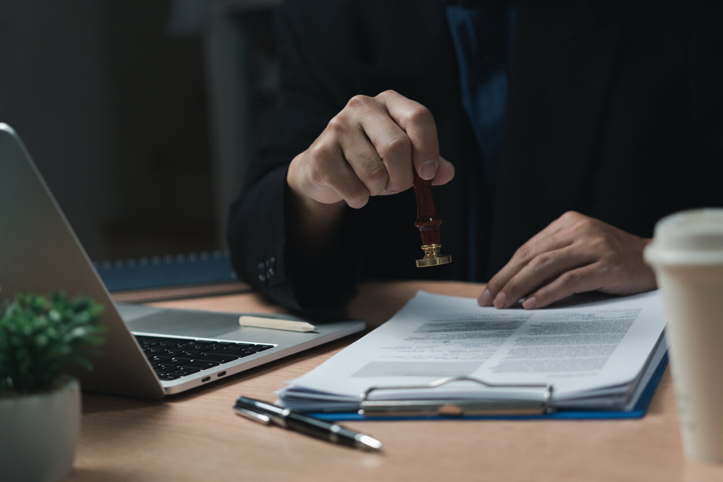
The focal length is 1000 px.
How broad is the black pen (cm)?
Just about 1.0cm.

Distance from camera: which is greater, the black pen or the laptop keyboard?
The laptop keyboard is farther.

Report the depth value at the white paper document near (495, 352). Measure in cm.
About 63.8cm from the camera.

